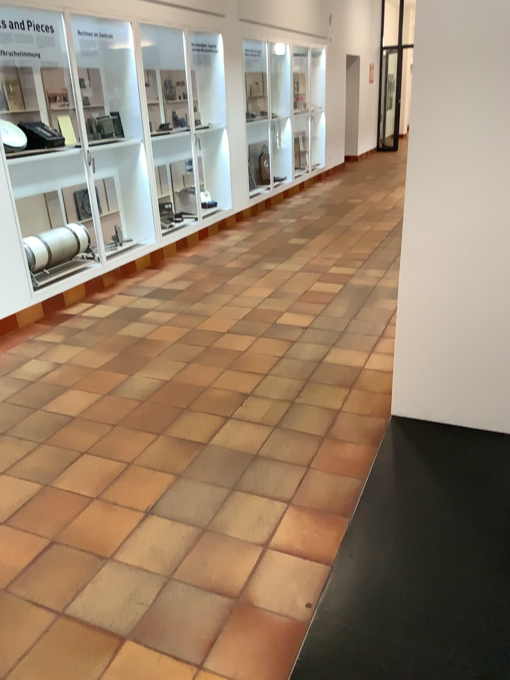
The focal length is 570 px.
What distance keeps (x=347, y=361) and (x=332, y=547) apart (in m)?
1.53

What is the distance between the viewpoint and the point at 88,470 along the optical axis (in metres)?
2.50

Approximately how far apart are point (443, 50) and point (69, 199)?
3.37 m

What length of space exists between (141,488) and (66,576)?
0.49 m

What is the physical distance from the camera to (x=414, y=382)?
2.68 m

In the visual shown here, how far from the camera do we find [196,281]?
16.3 ft

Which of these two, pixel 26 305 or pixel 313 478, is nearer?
pixel 313 478

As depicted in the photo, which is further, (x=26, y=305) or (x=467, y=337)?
(x=26, y=305)

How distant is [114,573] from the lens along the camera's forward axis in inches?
76.1

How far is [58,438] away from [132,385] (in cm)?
59

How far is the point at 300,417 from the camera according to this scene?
9.32 ft

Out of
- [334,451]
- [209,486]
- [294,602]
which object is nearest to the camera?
[294,602]

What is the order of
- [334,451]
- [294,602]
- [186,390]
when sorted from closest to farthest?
[294,602] → [334,451] → [186,390]

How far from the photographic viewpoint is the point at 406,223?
2.43 meters

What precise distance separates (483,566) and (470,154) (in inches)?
59.8

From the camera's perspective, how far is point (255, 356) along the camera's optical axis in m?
3.52

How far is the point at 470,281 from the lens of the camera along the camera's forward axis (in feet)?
7.85

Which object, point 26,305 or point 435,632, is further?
point 26,305

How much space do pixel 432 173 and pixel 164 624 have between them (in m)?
1.93

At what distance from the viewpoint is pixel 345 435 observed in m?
2.67

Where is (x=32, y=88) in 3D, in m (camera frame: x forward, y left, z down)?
(4.35, 1.71, -1.89)

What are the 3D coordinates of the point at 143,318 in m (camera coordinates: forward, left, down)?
(4.22, 0.82, -0.10)

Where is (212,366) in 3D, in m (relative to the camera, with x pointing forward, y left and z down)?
(3.41, 0.25, 0.21)
